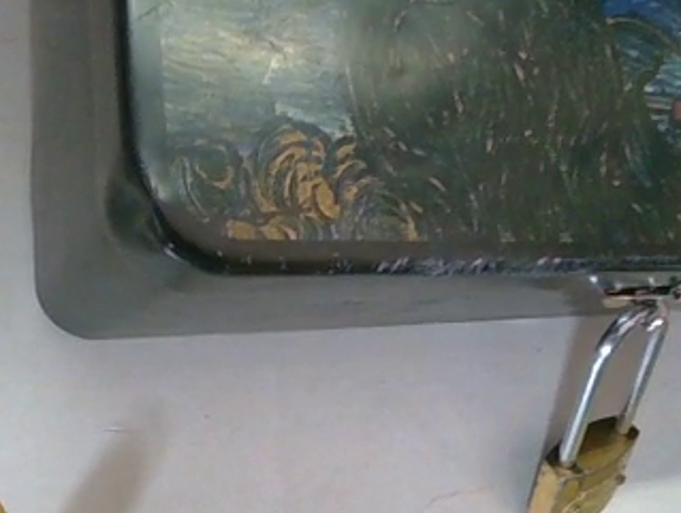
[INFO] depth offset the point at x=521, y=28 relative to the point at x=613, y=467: -70 mm.
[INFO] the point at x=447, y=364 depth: 225 mm.
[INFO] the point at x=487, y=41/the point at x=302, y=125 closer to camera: The point at x=302, y=125.
